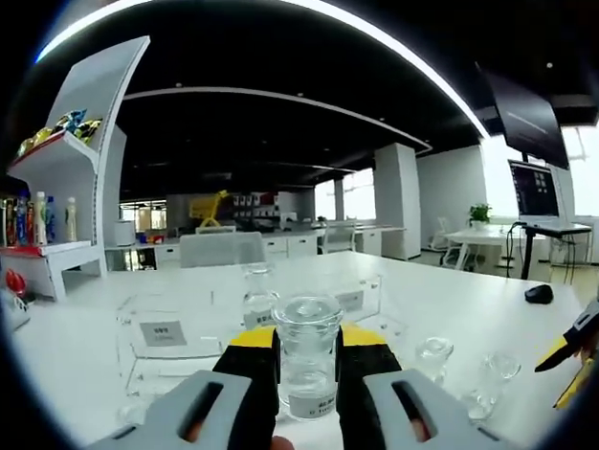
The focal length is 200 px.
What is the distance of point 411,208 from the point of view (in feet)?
11.97

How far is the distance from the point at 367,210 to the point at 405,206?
4.706ft

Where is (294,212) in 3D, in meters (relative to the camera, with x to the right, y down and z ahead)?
(-0.137, -0.336, 5.264)

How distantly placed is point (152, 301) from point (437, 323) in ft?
2.28

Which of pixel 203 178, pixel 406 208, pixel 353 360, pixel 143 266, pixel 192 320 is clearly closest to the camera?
pixel 353 360

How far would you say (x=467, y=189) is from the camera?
10.631 feet

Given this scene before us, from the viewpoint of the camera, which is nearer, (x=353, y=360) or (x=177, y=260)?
(x=353, y=360)

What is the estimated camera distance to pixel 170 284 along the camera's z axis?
0.58 metres

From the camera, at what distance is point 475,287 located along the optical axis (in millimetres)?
389

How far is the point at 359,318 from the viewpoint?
9.70 inches

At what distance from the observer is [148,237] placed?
207.7 cm

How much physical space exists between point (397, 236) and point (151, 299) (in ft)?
12.83

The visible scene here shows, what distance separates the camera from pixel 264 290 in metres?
0.21

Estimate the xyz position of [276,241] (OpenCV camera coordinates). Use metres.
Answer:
(-0.277, 0.197, 2.373)

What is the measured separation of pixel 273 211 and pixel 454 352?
17.767 ft

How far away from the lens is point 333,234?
2.62 m

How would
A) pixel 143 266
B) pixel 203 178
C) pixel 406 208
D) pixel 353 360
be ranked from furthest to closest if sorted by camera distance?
pixel 203 178
pixel 406 208
pixel 143 266
pixel 353 360

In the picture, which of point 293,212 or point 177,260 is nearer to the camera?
point 177,260

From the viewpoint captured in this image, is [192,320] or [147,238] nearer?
[192,320]

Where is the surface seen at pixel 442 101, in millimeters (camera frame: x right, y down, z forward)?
(2282, -2004, 2192)

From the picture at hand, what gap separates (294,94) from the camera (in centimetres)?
241.0

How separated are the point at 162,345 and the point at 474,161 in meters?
5.09

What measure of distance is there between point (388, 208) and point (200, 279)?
3925mm
